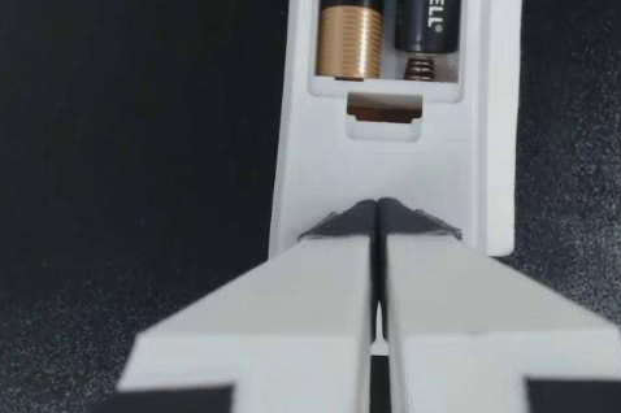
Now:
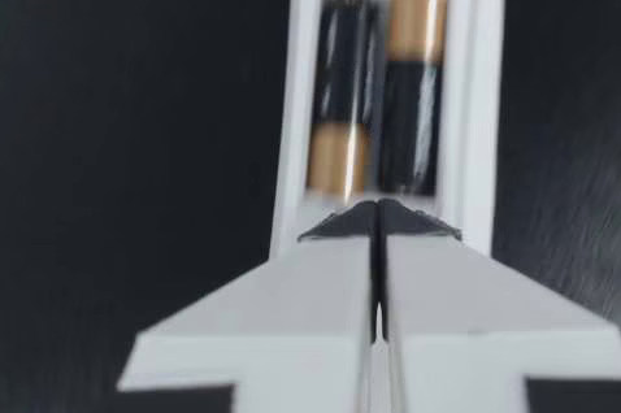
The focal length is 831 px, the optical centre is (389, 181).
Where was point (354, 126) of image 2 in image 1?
[365, 12]
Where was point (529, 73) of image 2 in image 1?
out of view
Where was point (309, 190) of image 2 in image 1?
[319, 78]
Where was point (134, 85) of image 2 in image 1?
out of view
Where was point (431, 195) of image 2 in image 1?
[451, 83]
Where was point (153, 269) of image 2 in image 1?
[153, 168]
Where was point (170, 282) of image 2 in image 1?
[171, 182]
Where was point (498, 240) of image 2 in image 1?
[522, 135]
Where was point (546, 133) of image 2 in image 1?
[575, 18]
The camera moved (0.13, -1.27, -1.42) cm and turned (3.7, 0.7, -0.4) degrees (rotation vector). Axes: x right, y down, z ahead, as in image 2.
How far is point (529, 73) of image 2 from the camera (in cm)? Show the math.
Same point in image 1: out of view, so can't triangulate
Depth: about 20.8 cm
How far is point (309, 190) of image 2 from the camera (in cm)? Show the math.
Same point in image 1: (319, 78)
Lens distortion: small
Without the rotation = (319, 78) rotated by (-3.7, -0.7, 0.4) degrees = (310, 132)
Shift in y = 132 - 190 = -58 px
Pixels from centre = 132 - 181 = -49 px
Depth = (focal length * move down - pixels from centre * move ahead) / shift = (831 * (-1.27) - (-49) * (-1.42)) / (-58) = (-1055.37 - 69.58) / (-58) = -1124.95 / (-58) = 19.4 cm
